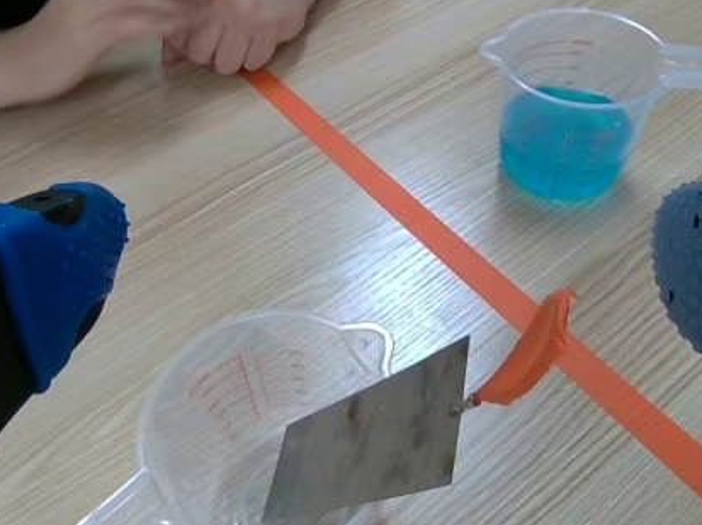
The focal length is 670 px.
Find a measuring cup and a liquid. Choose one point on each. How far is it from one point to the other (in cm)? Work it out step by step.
Measuring cup: at (587, 72), depth ≈ 41.9 cm
Liquid: at (563, 152), depth ≈ 36.8 cm
Offset across the image ≈ 6.2 cm
Depth offset = 41.9 - 36.8 = 5.1 cm
Distance = sqrt(offset across the image^2 + depth offset^2) = sqrt(6.2^2 + 5.1^2) = 8.0 cm
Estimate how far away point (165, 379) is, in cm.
25.0
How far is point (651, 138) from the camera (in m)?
0.44
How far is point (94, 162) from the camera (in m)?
0.47
